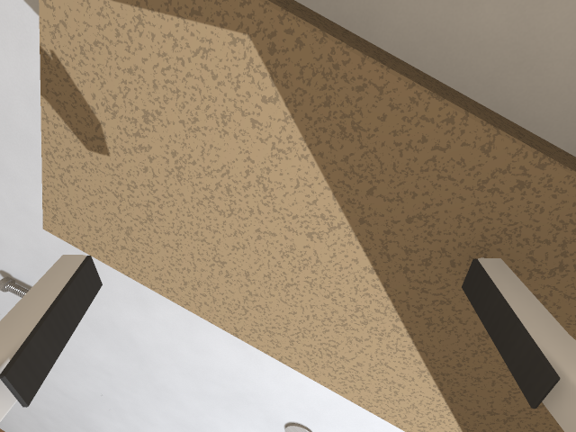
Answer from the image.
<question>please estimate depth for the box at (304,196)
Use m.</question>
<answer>I'd say 0.105m.</answer>
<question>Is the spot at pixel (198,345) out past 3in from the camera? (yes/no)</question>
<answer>Yes.</answer>
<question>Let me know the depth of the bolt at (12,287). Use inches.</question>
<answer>About 9.0in from the camera.</answer>
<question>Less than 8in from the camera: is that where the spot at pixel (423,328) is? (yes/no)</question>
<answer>Yes.</answer>
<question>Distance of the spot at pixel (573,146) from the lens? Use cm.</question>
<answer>The camera is 10.2cm from the spot at pixel (573,146).</answer>
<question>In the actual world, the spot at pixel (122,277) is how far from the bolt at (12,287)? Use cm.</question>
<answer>Straight line: 9.4cm.</answer>
